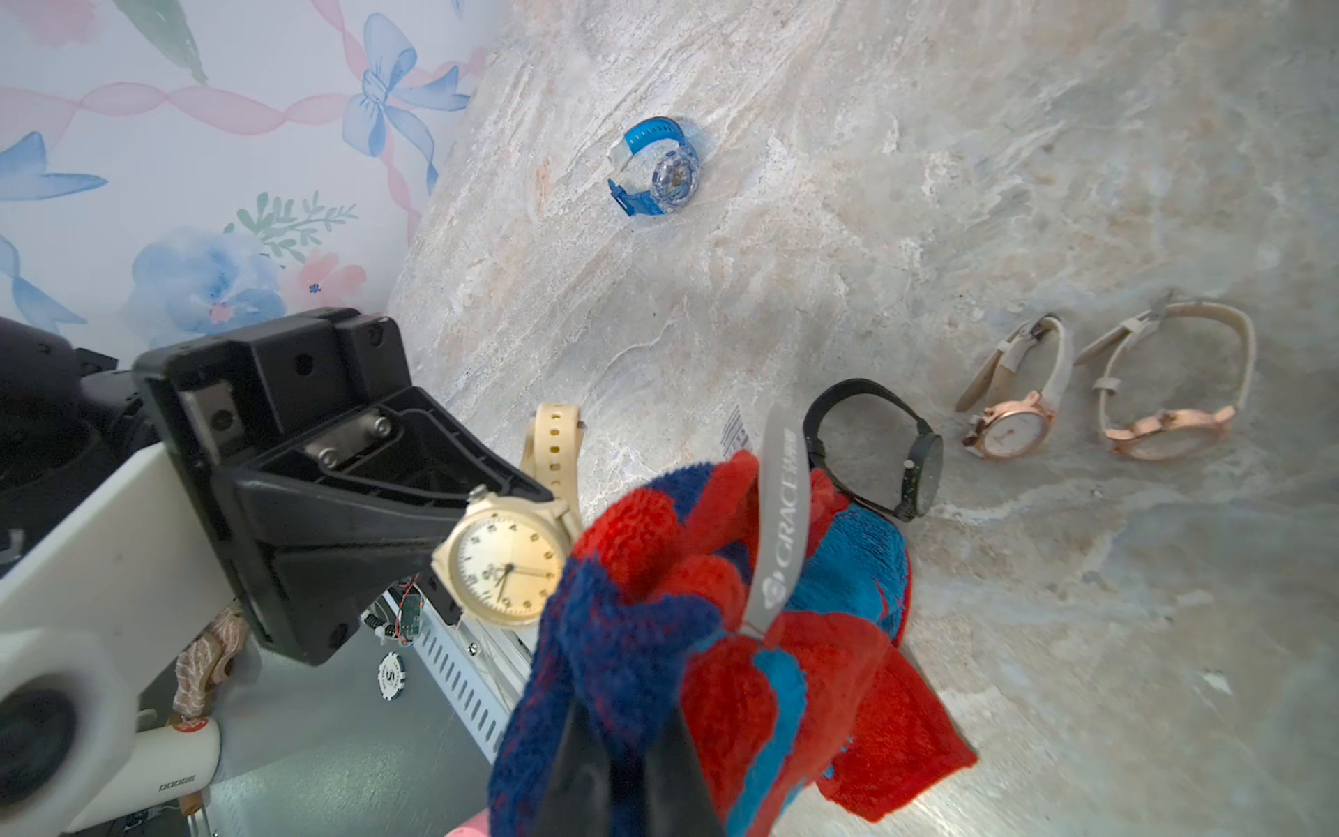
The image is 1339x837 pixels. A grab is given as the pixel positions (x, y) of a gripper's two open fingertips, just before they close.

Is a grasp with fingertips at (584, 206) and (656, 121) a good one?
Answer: No

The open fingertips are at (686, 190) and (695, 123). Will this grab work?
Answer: No

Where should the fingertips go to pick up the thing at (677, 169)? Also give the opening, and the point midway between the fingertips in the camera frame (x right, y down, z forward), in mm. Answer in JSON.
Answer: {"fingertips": [[616, 218], [697, 128]], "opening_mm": 90, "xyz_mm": [12, -186, 384]}

